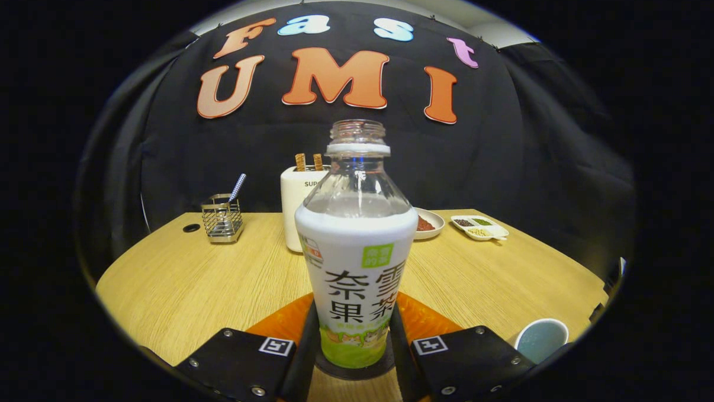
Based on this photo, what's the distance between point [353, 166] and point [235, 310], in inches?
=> 9.3in
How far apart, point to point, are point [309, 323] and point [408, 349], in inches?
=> 2.3in
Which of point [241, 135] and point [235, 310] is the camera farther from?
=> point [241, 135]
